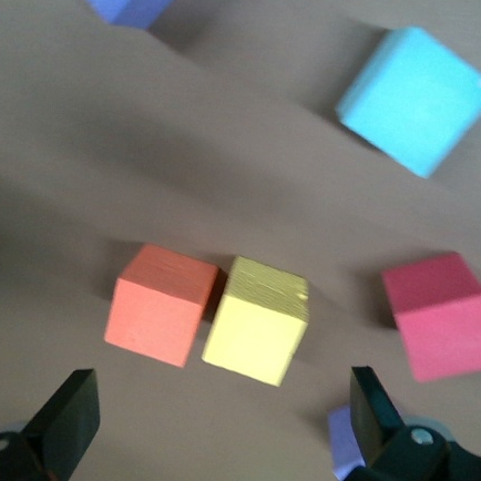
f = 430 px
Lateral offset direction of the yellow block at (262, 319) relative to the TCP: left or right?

Confirmed: right.

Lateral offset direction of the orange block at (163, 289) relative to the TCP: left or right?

Confirmed: left.

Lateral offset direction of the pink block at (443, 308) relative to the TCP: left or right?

Confirmed: right.

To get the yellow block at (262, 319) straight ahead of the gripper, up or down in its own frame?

Move the gripper down.

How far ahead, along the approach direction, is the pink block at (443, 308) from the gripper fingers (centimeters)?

11.0 cm forward.

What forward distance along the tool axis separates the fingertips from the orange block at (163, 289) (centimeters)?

That'd be 14.1 cm.

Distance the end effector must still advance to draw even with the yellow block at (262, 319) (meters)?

Roughly 0.127 m ahead of the tips.

